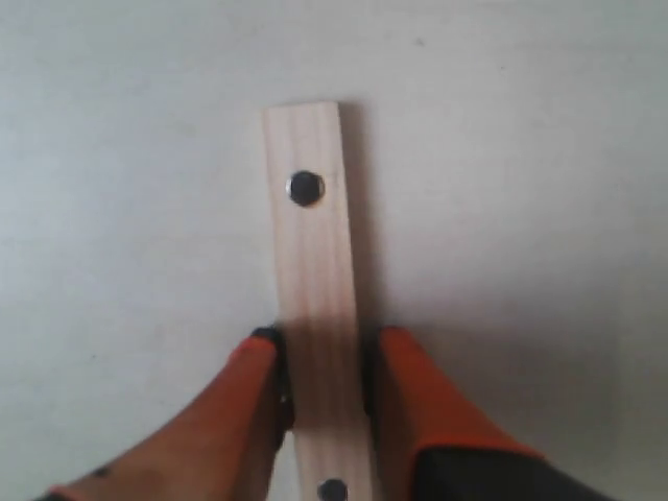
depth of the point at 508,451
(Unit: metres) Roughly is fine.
Around 0.07 metres.
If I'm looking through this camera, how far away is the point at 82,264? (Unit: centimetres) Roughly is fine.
12 centimetres or so.
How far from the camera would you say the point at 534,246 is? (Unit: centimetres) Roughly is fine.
It's roughly 12 centimetres from the lens.
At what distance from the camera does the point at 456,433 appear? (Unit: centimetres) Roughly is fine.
Roughly 8 centimetres.
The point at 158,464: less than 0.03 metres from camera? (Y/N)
N
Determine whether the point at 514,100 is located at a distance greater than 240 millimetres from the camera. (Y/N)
N
